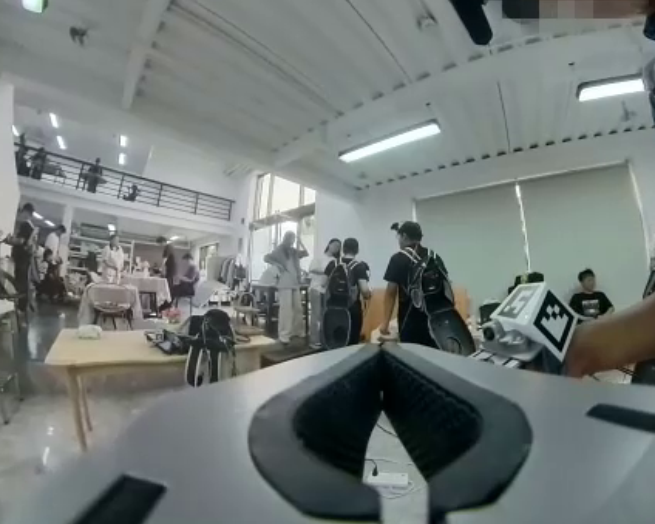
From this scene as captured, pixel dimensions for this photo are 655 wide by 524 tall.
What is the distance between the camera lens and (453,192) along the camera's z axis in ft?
10.188

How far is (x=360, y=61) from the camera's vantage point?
1.397 meters

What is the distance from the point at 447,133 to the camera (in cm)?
225.1

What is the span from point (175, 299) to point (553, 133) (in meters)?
6.764

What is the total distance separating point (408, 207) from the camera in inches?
142.30

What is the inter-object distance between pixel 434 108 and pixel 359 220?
2609mm

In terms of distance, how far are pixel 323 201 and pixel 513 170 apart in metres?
3.655

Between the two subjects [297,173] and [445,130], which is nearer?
[445,130]

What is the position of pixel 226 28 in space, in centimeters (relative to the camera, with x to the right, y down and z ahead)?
(-81.7, -159.1, 113.4)

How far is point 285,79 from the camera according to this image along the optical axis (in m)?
1.665

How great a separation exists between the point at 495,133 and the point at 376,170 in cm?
186.2

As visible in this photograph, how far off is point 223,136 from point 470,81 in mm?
2653

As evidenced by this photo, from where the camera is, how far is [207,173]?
5173mm

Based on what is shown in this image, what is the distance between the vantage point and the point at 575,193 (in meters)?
1.933

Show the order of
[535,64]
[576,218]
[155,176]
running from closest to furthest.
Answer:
[535,64] < [576,218] < [155,176]

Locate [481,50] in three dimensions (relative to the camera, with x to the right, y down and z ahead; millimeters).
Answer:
(1105, -1570, 1050)

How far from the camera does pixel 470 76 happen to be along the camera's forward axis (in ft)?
4.049

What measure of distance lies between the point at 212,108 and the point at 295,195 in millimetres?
2936

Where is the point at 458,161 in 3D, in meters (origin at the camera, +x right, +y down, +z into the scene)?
(1.914, -1.462, 2.870)

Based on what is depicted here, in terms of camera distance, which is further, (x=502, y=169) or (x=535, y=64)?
(x=502, y=169)

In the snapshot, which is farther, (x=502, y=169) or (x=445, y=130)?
(x=502, y=169)

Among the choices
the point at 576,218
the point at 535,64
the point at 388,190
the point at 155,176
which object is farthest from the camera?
the point at 155,176

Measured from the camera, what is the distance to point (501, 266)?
2.762 meters
